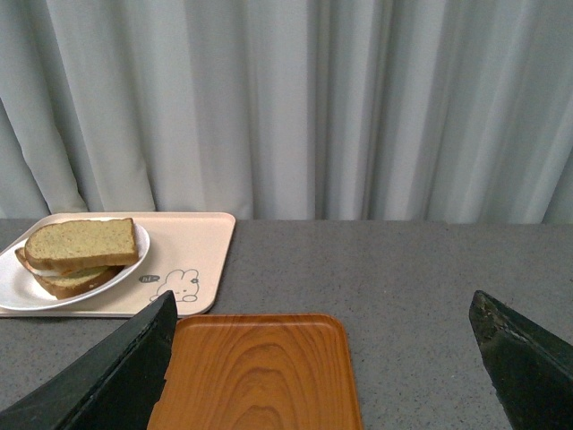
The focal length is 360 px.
In this image, the orange tray at (265, 372) sits on the gripper's left.
Along the tool axis, the orange tray at (265, 372) sits beyond the tool tip by 18.6 cm.
The up/down offset of the orange tray at (265, 372) from the tool axis, in the end effector's frame, is 28.2 cm down.
